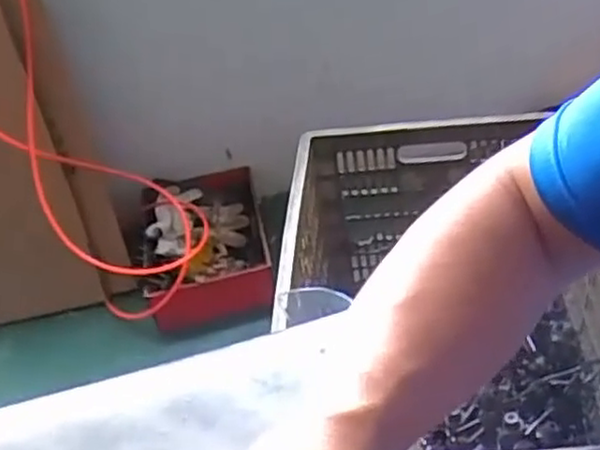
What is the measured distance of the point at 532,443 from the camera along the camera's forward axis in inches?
40.55

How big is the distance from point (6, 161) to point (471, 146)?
3.050 feet

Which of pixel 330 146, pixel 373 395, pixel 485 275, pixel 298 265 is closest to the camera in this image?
pixel 373 395

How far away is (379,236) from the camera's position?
1.442 m

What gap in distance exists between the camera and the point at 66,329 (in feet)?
4.959

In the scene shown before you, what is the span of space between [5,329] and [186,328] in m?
0.374

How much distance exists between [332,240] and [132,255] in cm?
42.3

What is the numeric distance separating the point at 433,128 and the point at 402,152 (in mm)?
78

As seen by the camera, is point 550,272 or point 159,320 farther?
point 159,320

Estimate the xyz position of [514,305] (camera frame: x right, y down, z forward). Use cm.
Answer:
(11.0, 4.1, 35.2)

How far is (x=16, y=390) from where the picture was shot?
4.699 feet

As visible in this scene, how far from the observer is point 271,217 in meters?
1.749

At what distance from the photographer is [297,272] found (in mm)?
1152

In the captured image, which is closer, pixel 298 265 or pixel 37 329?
pixel 298 265

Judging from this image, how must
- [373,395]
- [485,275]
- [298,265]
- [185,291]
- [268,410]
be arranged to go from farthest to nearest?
[185,291] > [298,265] > [268,410] > [485,275] > [373,395]

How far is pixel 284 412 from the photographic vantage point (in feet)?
1.518

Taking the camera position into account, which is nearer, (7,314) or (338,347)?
(338,347)

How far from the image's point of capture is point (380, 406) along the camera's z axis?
29.6 centimetres

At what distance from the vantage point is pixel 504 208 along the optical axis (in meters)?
0.345

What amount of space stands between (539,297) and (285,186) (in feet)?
5.240

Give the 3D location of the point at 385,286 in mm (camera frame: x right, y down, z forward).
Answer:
(46, 33, 374)

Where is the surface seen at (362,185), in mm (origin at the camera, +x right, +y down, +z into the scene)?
(125, -78, 1368)

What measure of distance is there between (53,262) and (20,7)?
0.526 metres
